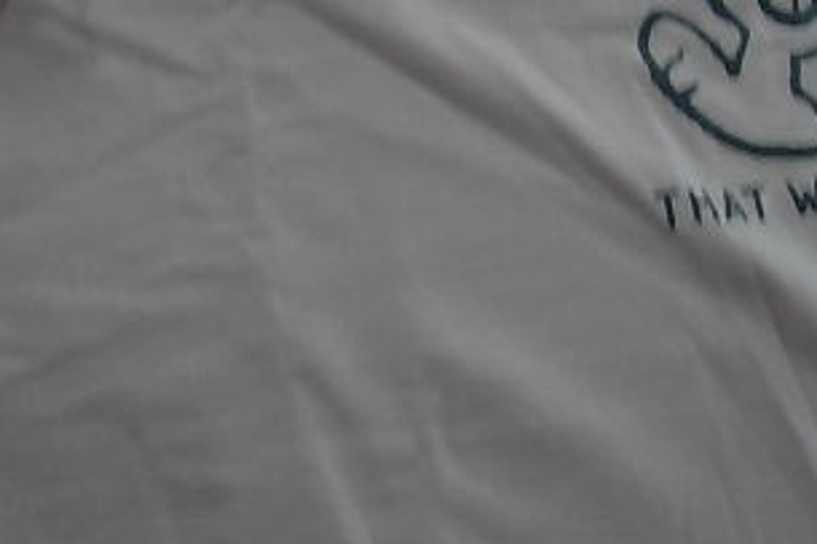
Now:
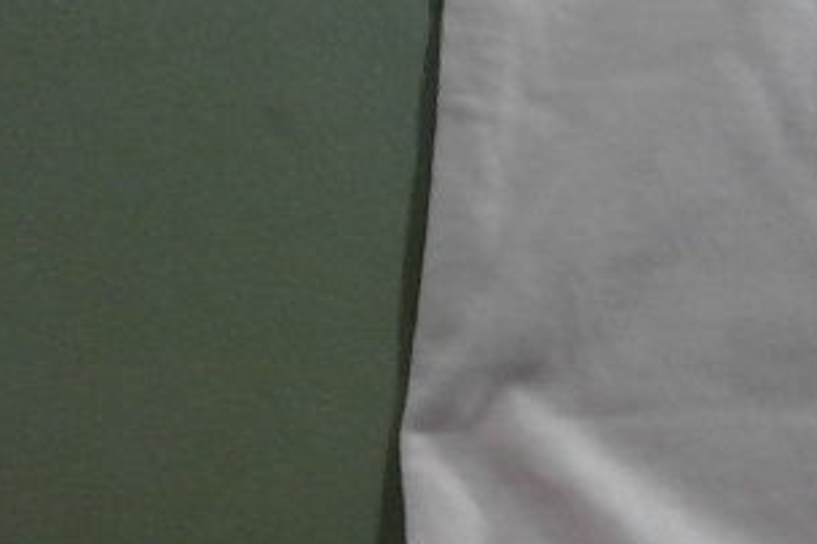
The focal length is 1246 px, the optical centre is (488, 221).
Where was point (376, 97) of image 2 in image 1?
out of view
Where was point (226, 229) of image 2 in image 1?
out of view
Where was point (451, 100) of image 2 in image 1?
out of view
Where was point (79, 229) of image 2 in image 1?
out of view
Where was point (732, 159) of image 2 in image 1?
out of view
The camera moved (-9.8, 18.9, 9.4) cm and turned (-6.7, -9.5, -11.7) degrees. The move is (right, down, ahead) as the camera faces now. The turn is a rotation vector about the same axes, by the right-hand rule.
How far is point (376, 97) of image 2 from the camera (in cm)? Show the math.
Match in image 1: out of view, so can't triangulate
Estimated depth: about 17.4 cm
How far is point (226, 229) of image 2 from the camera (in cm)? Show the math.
Match in image 1: out of view, so can't triangulate
Estimated depth: about 17.0 cm
